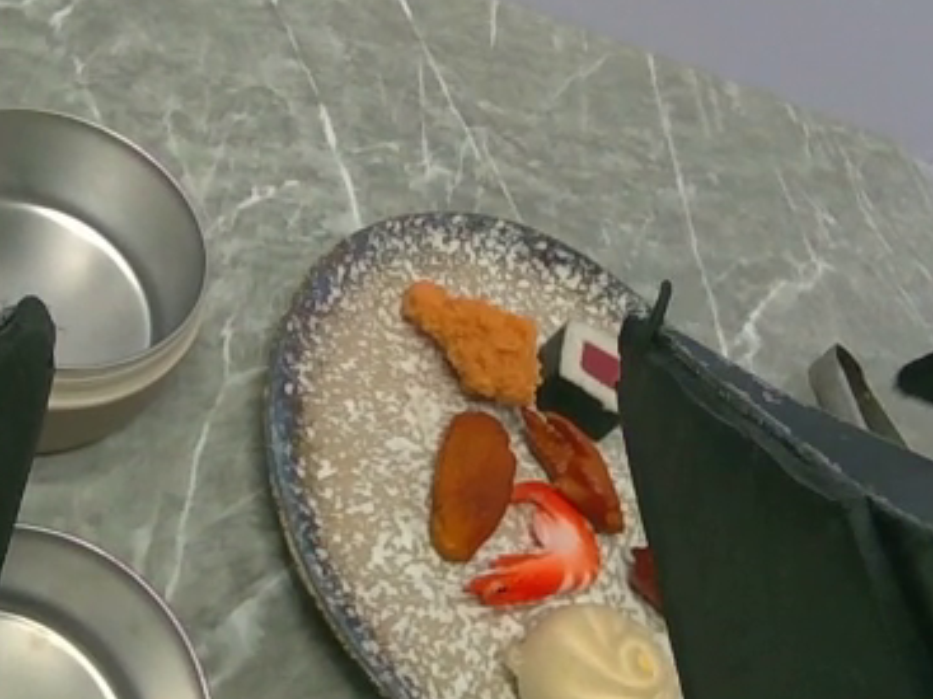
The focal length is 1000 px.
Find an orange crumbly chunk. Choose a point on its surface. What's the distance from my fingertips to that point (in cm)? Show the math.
Where the fingertips would meet: pixel (330, 333), depth ≈ 14.9 cm
Orange crumbly chunk: pixel (489, 346), depth ≈ 42.5 cm
Forward = object depth - fingertip depth = 42.5 - 14.9 = 27.6 cm
Right of the fingertips ≈ 5.7 cm
Down from the fingertips ≈ 3.8 cm
Distance = sqrt(forward^2 + right^2 + down^2) = sqrt(27.6^2 + 5.7^2 + 3.8^2) = 28.4 cm
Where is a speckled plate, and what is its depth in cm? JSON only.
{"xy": [364, 392], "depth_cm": 40.7}
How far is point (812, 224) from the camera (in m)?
0.73
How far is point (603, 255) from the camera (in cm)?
57.1
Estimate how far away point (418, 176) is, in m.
0.54
